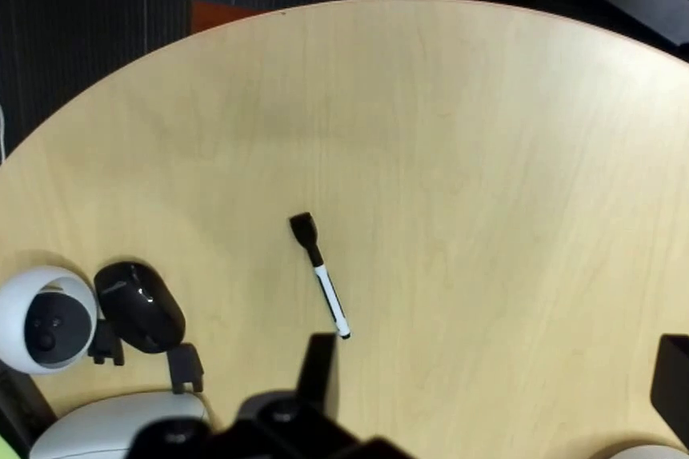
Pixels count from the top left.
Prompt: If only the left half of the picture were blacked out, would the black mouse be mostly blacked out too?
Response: Yes.

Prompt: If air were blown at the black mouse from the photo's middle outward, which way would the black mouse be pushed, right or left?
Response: Left.

